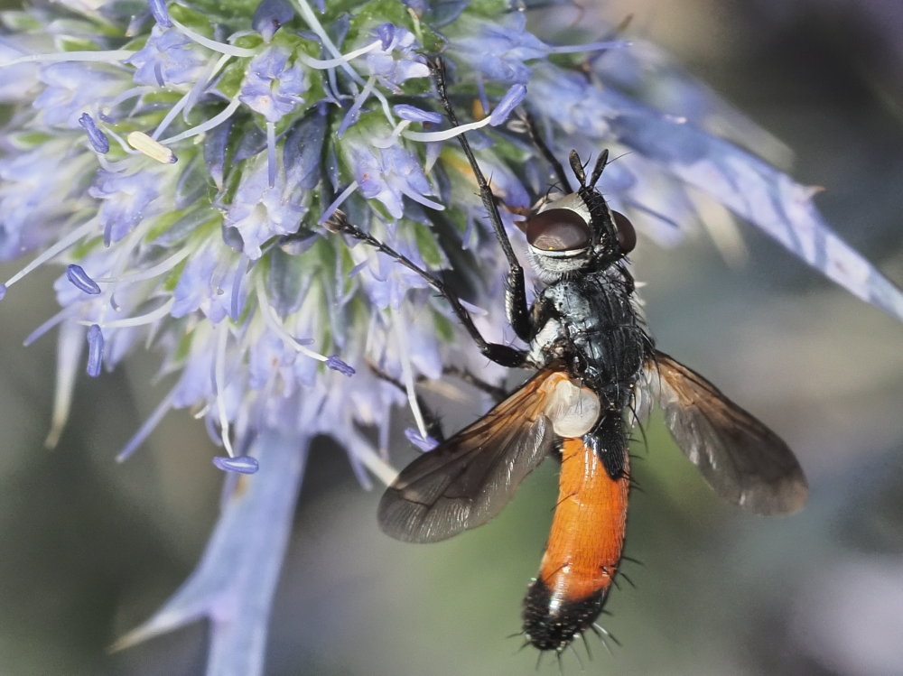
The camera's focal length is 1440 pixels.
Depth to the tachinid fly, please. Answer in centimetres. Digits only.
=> 3.1
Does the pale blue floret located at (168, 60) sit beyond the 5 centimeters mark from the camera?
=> No
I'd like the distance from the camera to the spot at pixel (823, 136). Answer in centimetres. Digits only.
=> 4.3
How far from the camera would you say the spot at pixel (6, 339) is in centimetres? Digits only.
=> 4.3
